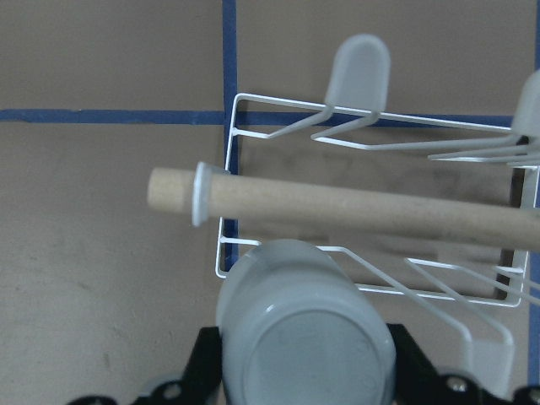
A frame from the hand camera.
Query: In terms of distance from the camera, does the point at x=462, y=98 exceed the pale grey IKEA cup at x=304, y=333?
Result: Yes
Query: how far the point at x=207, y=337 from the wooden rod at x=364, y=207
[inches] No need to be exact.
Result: 3 in
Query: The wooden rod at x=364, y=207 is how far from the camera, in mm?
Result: Maybe 119 mm.
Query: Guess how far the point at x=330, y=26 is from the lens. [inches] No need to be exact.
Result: 11 in.
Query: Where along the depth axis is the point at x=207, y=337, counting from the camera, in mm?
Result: Depth: 141 mm.
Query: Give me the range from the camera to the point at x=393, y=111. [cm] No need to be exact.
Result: Its depth is about 29 cm.
